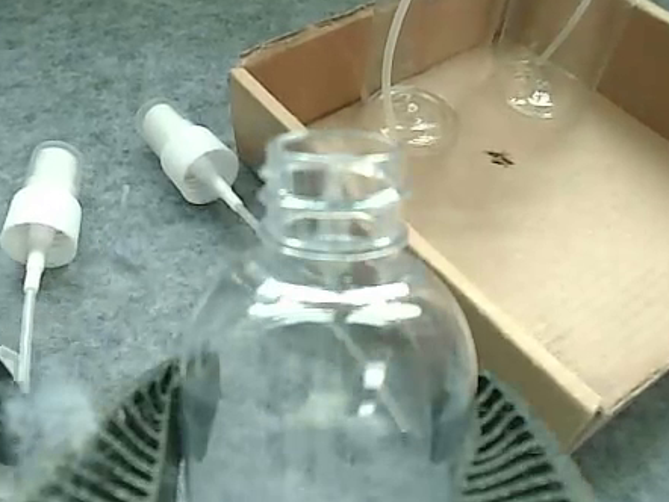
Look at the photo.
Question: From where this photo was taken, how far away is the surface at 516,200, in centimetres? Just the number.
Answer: 25.2

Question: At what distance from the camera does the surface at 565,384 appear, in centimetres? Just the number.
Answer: 16.1

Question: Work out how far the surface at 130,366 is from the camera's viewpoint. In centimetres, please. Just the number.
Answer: 20.0

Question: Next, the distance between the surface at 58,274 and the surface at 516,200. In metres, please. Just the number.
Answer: 0.162

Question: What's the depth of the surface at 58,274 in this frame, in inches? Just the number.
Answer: 8.6

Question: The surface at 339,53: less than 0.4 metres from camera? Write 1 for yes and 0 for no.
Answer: 1

